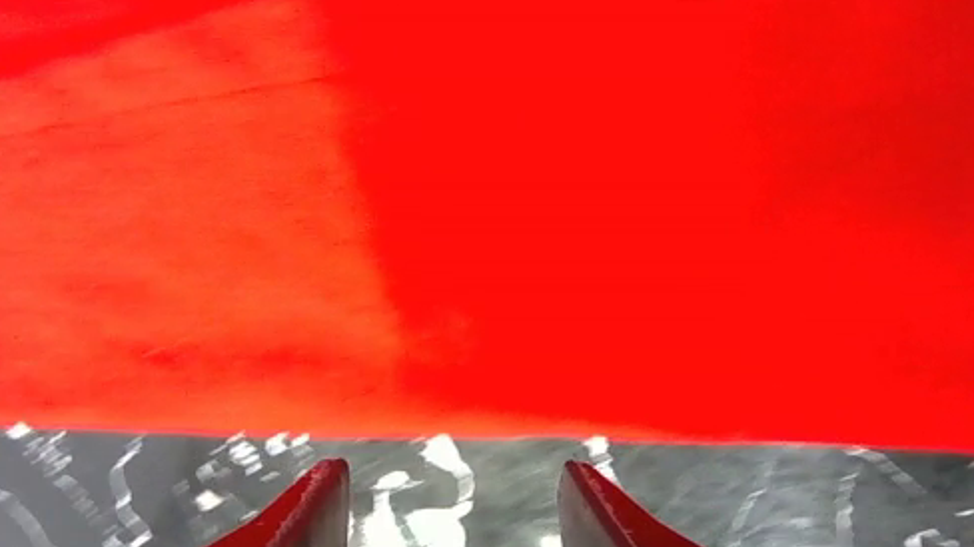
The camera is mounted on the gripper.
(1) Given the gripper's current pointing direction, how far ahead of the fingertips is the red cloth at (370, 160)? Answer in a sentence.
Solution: The remaining forward travel before the fingers are even with the red cloth at (370, 160) is 5.8 cm.
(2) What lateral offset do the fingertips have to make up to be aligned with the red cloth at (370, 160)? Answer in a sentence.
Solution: The lateral shift required before the jaws line up with the red cloth at (370, 160) is 1.7 cm to the left.
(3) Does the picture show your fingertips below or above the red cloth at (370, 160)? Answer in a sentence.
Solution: The fingertips appear below the red cloth at (370, 160) in the picture.
